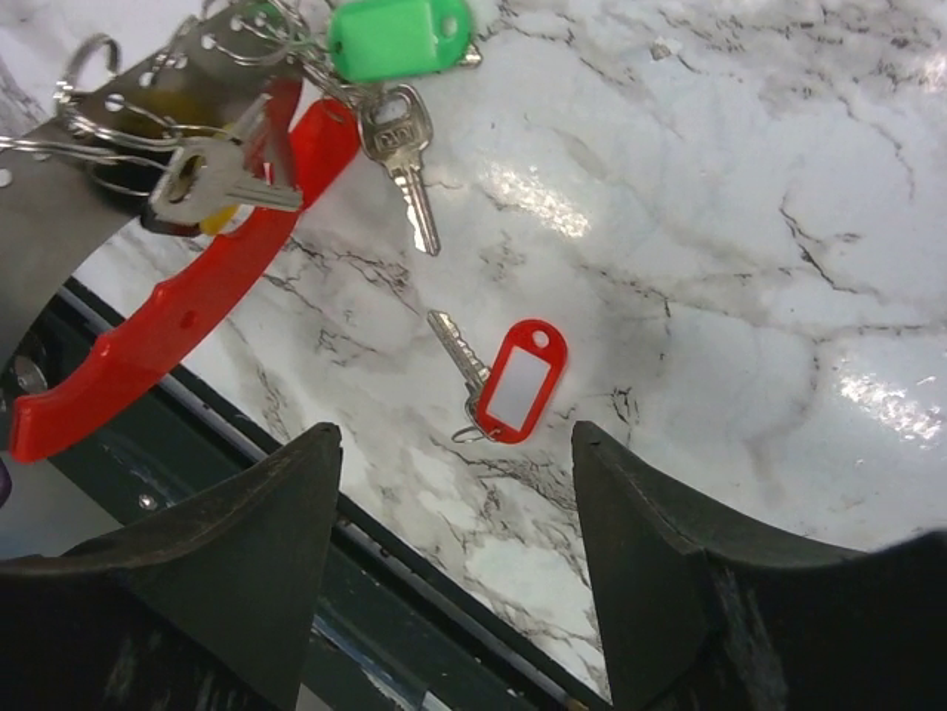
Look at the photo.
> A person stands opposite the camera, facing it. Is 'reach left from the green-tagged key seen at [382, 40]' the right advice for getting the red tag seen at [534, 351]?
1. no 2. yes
2
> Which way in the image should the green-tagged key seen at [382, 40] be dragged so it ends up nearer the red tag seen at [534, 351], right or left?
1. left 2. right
2
